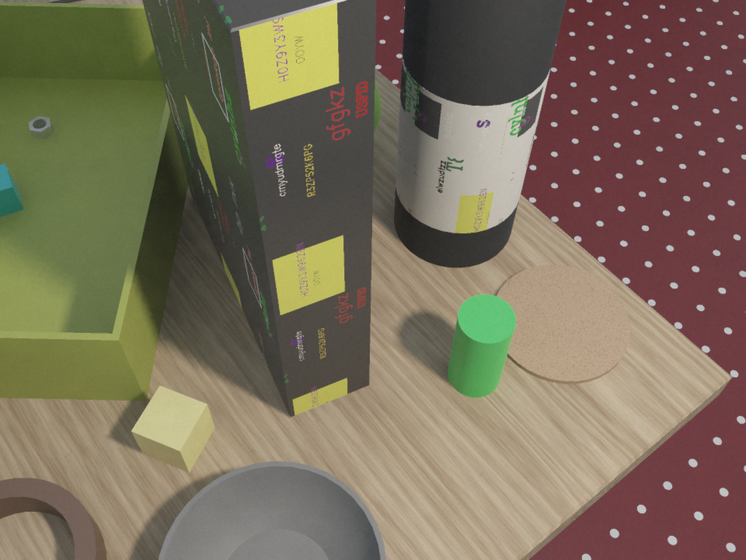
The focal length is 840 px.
camera to the coaster @ (565, 324) distance pls
I need it in m. -> 0.566 meters
Find the depth of the block @ (173, 428). I need it in m. -> 0.487 meters
I need to know: is the nut @ (40, 124) over 0.4 meters from the camera? True or false? -> true
